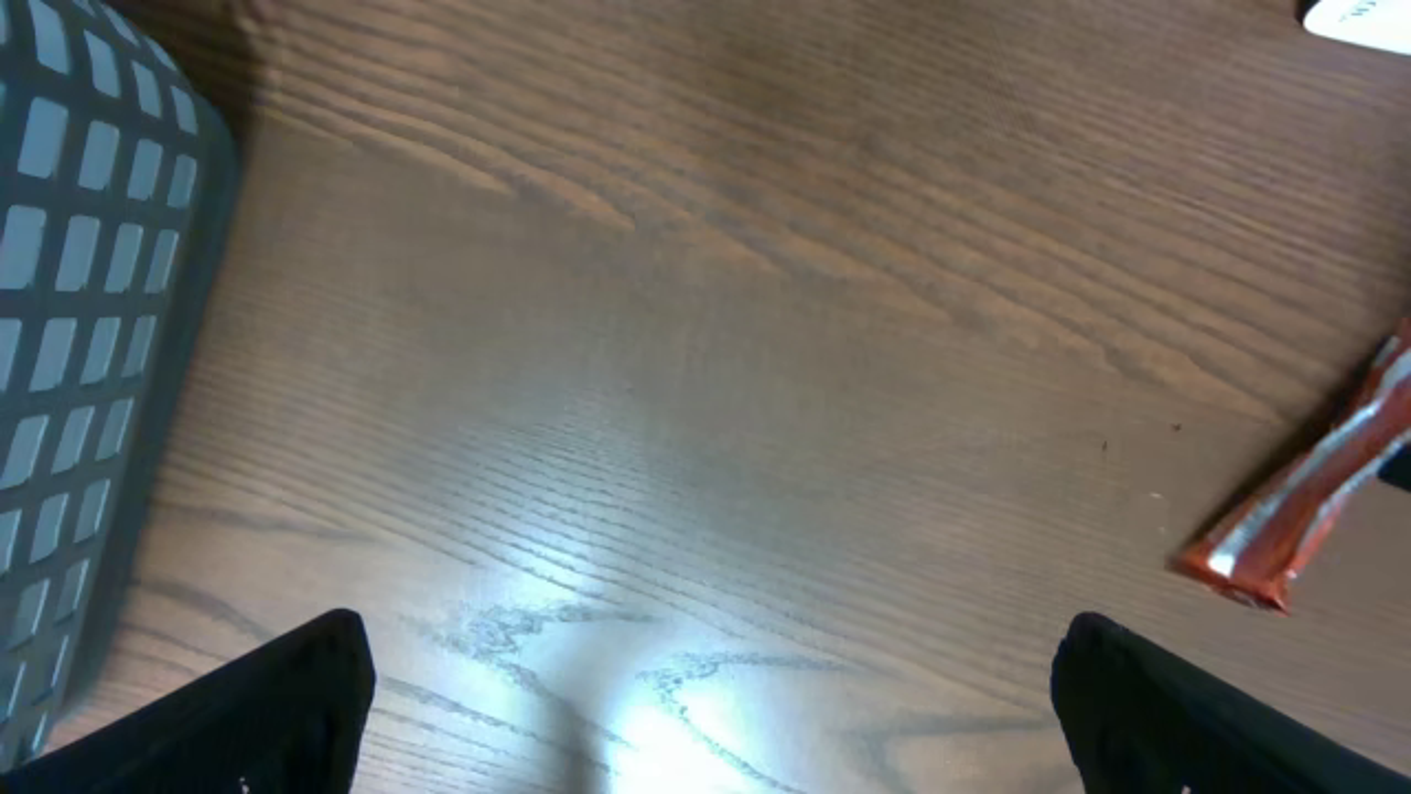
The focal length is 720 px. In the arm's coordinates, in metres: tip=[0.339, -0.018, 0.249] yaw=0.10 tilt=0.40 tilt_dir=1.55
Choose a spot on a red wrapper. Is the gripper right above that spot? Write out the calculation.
Red wrapper: at (1246, 559)
Going straight down, the gripper lands at: (681, 433)
Error right in the image ≈ 0.294 m
Error up in the image ≈ -0.064 m
Image right, in the arm's axes = (cos(yaw), sin(yaw)) = (cos(0.10), sin(0.10)) = (0.995, 0.100)
Image up, in the arm's axes = (-sin(yaw), cos(yaw)) = (-0.100, 0.995)
Move = error right · image right + error up · image up = 0.294 · (0.995, 0.100) + (-0.064) · (-0.100, 0.995) = (0.299, -0.034) m
Target = tip + move = (0.339, -0.018) + (0.299, -0.034) = (0.638, -0.052) m
Distance to move = √(0.299² + (-0.034)²) = 0.301 m
Lined up (within 0.02 m)? 0.301 ≥ 0.02, so no
